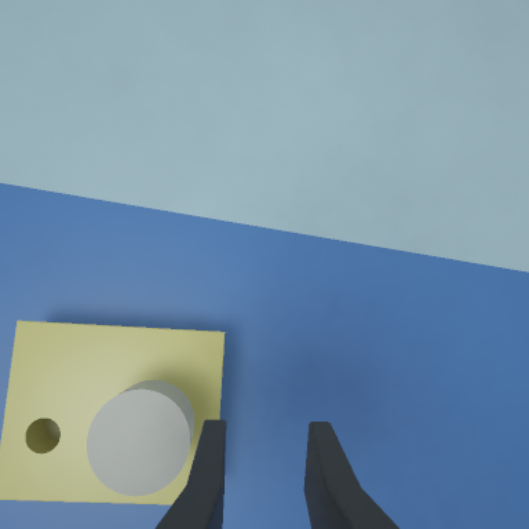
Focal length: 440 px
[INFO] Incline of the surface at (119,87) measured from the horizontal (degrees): 0°
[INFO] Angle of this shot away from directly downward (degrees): 11°
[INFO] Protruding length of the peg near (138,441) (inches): 1.3 inches
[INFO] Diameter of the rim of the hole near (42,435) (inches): 0.6 inches
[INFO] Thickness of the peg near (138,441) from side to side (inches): 1.5 inches
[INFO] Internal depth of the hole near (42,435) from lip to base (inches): 0.9 inches
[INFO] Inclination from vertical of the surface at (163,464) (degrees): 90°
